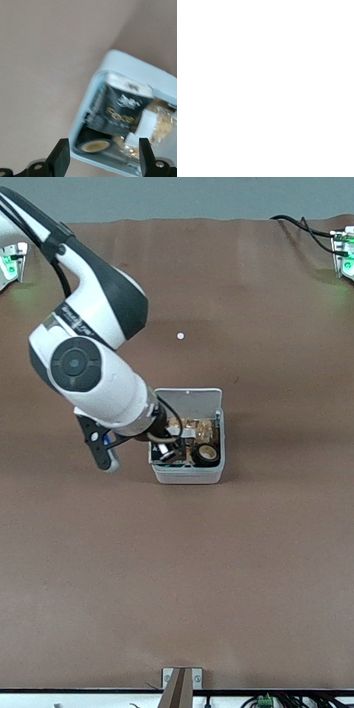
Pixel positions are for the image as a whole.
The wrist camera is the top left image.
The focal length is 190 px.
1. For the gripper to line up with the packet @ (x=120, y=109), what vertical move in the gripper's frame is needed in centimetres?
2.1 up
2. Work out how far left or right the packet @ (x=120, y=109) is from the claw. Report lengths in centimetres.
1.5 right
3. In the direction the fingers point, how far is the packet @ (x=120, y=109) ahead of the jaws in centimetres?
4.5
